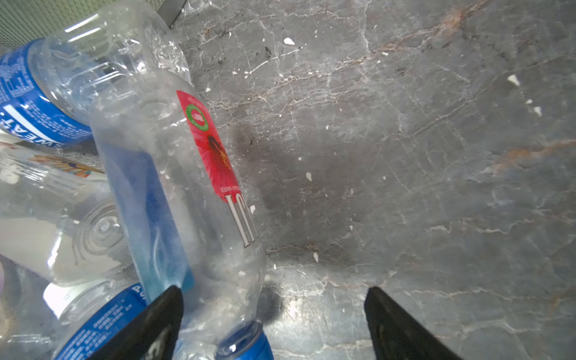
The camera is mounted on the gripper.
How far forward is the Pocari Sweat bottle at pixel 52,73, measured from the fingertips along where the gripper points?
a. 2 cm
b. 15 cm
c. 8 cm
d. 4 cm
c.
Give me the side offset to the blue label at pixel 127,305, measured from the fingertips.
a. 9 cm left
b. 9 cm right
a.
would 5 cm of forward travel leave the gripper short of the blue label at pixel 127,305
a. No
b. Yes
a.
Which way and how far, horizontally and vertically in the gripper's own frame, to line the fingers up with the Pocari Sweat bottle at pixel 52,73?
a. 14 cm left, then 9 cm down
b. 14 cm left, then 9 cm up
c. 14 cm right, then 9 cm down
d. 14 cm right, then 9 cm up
b.
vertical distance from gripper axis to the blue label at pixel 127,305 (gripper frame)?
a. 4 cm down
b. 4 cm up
a.
